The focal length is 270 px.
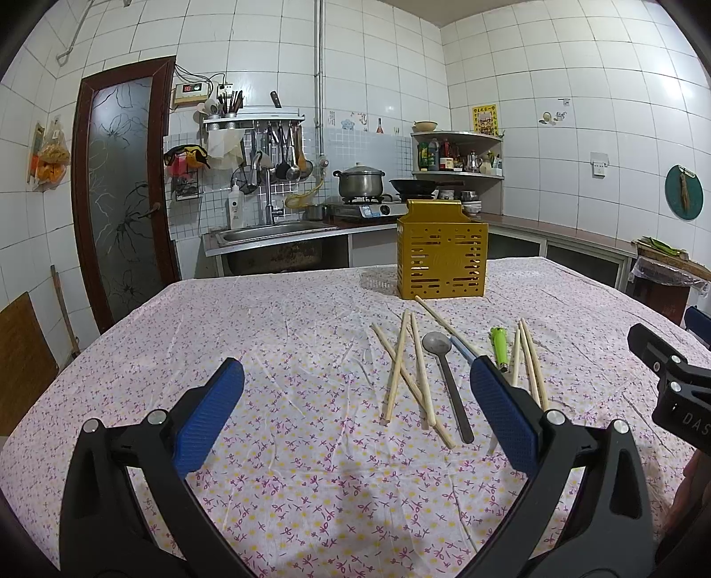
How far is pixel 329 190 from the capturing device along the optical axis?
1.694 m

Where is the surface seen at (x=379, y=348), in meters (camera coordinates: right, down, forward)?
(0.029, 0.078, 0.322)

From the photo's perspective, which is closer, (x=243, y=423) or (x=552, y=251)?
(x=243, y=423)

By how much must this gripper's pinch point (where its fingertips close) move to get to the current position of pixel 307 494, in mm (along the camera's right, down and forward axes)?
(-32, 107, 12)

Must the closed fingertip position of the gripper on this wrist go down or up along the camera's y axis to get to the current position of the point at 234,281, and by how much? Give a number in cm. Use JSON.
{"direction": "up", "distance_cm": 3.9}

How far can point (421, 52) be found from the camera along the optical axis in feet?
5.729

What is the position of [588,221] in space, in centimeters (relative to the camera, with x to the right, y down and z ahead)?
(160.5, -42.6, 134.7)

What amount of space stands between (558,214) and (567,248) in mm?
644

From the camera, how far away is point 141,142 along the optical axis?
1014 mm

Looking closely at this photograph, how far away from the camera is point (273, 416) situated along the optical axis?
21.7cm

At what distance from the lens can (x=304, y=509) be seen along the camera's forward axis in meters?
0.130

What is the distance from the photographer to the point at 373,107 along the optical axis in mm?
1695

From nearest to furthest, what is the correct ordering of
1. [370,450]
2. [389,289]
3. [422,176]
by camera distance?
[370,450]
[389,289]
[422,176]

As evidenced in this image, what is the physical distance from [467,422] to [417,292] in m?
0.280

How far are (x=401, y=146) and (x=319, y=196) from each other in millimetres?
810

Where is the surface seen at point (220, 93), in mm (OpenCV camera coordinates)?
(-754, -1060, 1125)

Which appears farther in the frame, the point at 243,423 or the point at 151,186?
the point at 151,186

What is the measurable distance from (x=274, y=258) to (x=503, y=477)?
110.6 centimetres

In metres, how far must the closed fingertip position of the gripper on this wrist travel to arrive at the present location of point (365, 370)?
0.163

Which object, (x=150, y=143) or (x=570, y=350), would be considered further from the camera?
(x=150, y=143)

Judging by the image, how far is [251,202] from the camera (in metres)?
1.454

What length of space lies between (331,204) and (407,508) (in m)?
1.514

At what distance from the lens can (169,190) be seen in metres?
1.185

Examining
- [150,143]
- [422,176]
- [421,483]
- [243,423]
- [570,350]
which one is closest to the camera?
[421,483]

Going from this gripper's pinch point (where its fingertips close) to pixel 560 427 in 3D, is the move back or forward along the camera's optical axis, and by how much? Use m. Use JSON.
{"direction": "back", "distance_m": 0.076}

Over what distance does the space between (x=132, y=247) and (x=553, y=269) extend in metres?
1.870

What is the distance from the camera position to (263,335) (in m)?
0.356
